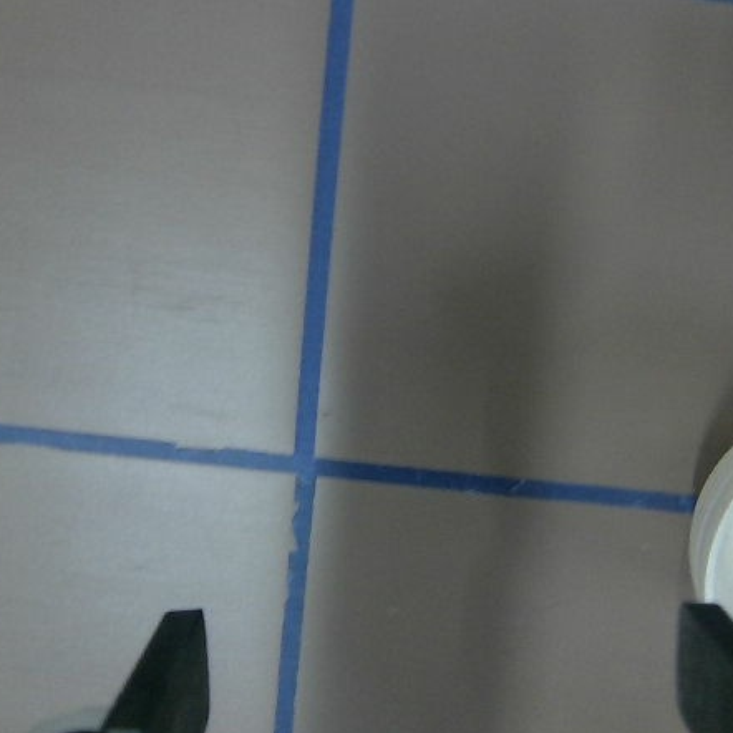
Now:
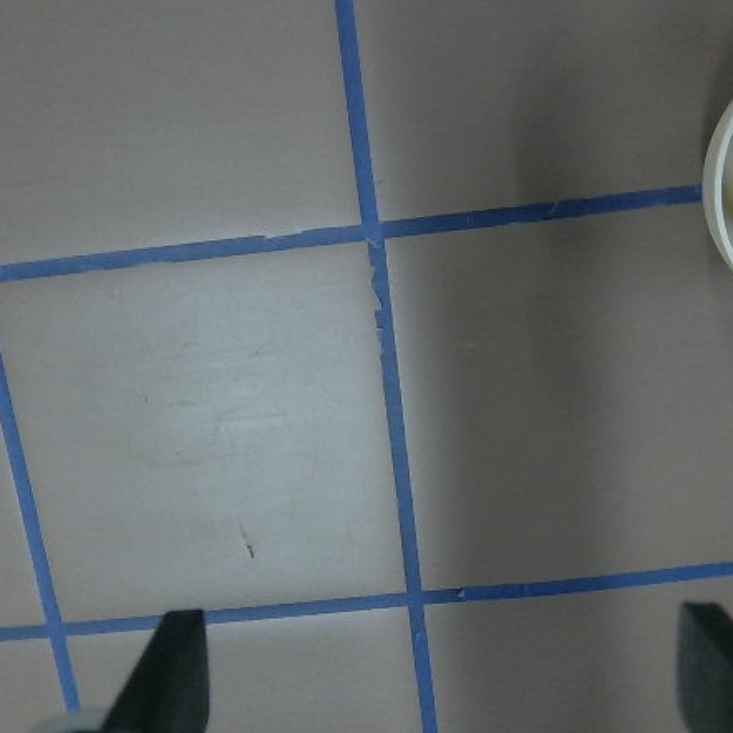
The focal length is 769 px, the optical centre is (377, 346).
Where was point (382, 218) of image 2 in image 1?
[319, 454]
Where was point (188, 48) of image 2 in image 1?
[129, 216]
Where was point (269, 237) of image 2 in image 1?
[180, 447]
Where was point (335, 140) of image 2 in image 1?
[283, 356]
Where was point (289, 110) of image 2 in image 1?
[235, 311]
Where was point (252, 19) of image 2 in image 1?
[214, 201]
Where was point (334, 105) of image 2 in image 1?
[289, 317]
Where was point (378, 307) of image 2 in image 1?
[294, 548]
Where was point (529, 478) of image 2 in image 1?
out of view
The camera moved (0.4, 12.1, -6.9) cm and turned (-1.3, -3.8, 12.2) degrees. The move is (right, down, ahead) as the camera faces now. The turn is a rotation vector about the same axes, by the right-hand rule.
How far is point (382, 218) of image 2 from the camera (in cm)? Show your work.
Same point in image 1: (319, 454)
Lens distortion: small
Corrected for the turn = (319, 454) rotated by (1.3, 3.8, -12.2) degrees = (392, 441)
Shift in y = 441 - 218 = 223 px
Pixels from centre = 441 - 346 = 95 px
Depth = (focal length * move down - pixels from centre * move ahead) / shift = (769 * 12.1 - 95 * (-6.9)) / 223 = (9304.9 - (-655.5)) / 223 = 9960.4 / 223 = 44.7 cm
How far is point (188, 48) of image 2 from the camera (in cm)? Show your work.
Same point in image 1: (129, 216)
Lens distortion: small
Corrected for the turn = (129, 216) rotated by (1.3, 3.8, -12.2) degrees = (160, 250)
Shift in y = 250 - 48 = 202 px
Pixels from centre = 250 - 346 = -96 px
Depth = (focal length * move down - pixels from centre * move ahead) / shift = (769 * 12.1 - (-96) * (-6.9)) / 202 = (9304.9 - 662.4) / 202 = 8642.5 / 202 = 42.8 cm
